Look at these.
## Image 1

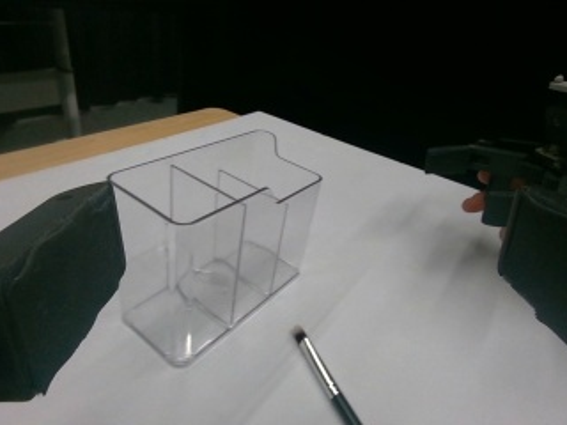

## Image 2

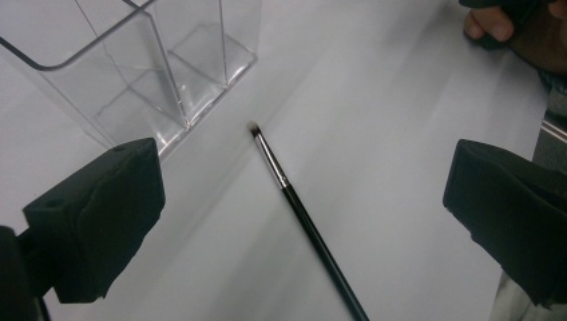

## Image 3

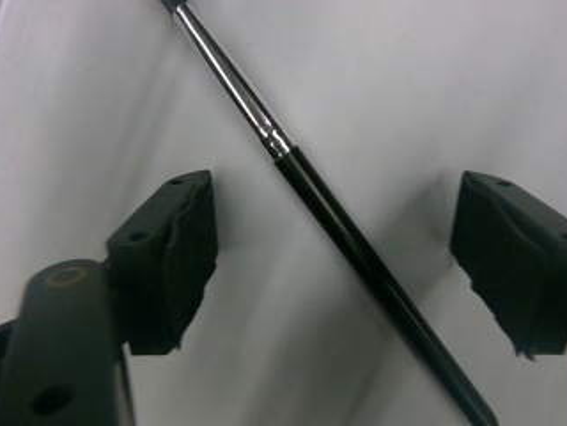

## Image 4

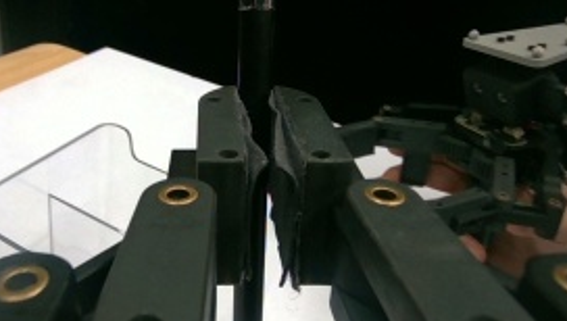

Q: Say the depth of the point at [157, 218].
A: 67 mm
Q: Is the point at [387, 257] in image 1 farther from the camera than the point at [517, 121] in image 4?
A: Yes
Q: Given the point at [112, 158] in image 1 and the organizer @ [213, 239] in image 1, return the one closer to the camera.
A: The organizer @ [213, 239] in image 1
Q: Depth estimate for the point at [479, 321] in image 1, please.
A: 294 mm
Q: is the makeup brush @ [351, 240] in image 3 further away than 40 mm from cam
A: Yes
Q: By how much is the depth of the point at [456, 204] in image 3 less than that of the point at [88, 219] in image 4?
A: 96 mm
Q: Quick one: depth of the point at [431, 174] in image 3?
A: 103 mm
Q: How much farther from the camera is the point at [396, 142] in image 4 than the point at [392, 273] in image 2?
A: 137 mm
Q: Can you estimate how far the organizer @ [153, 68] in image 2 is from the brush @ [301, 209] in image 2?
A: 117 mm
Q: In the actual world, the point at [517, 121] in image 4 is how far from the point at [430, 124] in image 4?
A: 52 mm
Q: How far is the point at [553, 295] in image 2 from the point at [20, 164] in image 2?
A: 254 mm
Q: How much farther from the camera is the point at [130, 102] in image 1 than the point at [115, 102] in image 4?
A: 1825 mm
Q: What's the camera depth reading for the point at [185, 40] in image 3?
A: 100 mm
